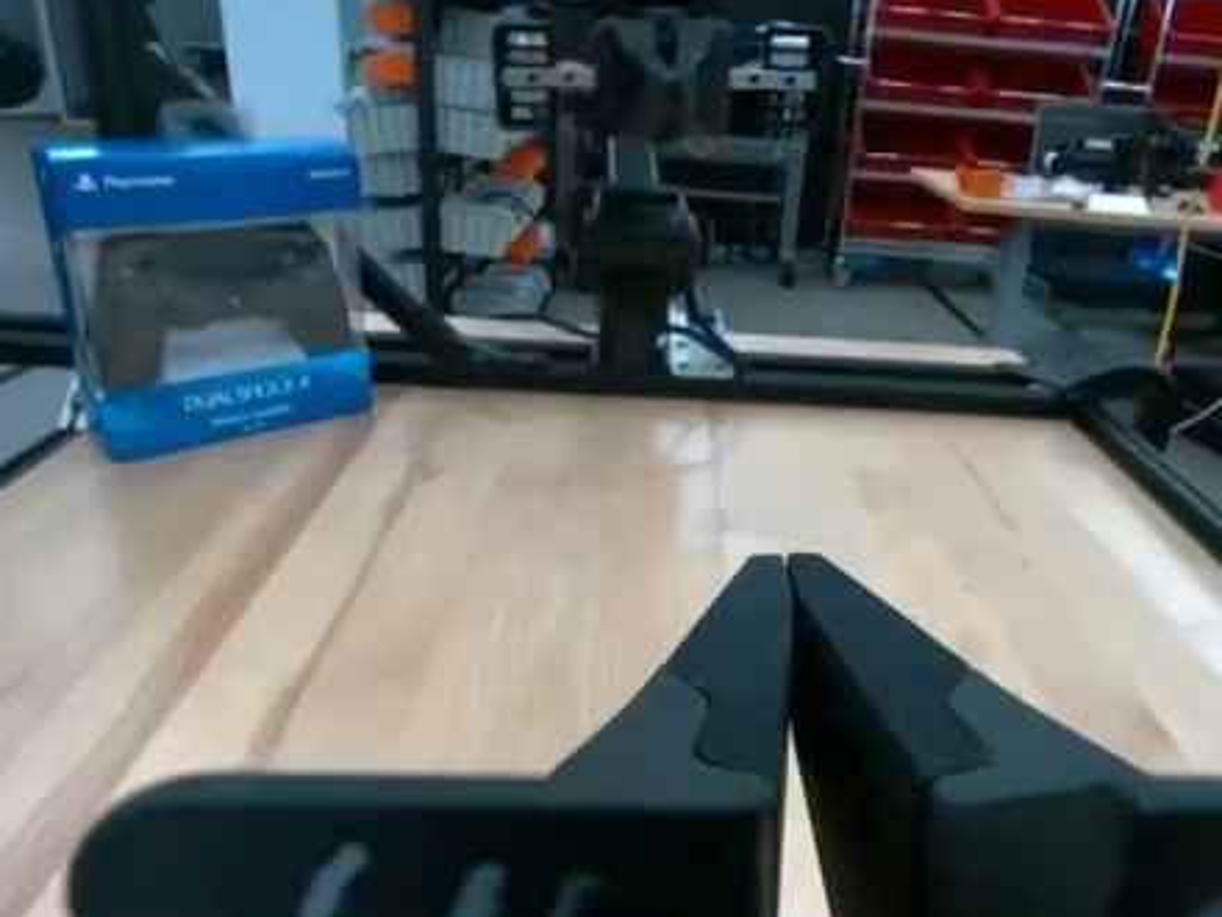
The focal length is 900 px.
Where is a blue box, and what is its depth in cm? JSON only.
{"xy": [204, 251], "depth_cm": 54.2}
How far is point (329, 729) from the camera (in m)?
0.355
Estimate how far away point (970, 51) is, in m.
3.832
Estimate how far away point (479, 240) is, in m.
2.723
